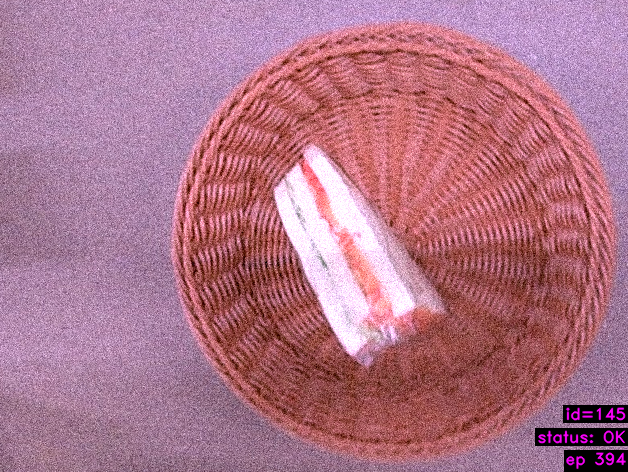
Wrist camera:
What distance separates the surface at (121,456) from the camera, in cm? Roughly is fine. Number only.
53

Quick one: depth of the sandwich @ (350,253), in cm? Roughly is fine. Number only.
37

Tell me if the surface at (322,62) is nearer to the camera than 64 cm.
Yes.

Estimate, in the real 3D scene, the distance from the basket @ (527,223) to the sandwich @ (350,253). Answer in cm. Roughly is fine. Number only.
14

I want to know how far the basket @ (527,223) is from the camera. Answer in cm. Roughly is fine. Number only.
43

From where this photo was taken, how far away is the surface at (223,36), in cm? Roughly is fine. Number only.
46

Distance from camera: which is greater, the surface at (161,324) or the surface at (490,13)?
surface at (161,324)

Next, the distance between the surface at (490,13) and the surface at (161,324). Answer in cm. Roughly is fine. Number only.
34

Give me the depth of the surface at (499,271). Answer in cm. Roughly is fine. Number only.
44

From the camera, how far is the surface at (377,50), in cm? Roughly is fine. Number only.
39

